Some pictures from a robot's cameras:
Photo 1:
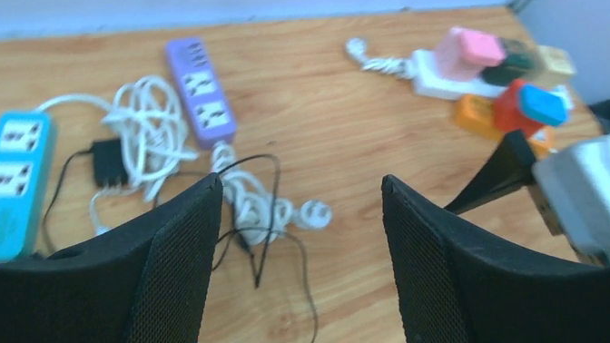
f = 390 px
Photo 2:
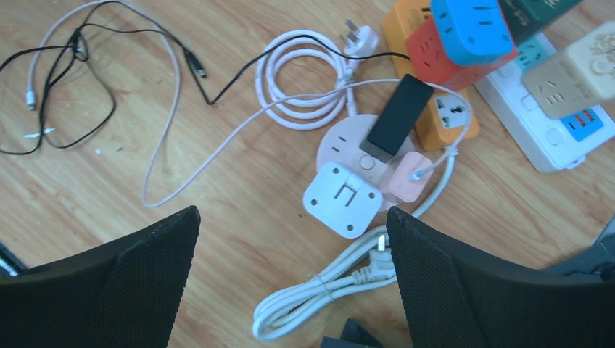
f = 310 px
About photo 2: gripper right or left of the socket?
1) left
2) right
1
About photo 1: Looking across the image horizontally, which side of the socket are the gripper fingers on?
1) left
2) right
2
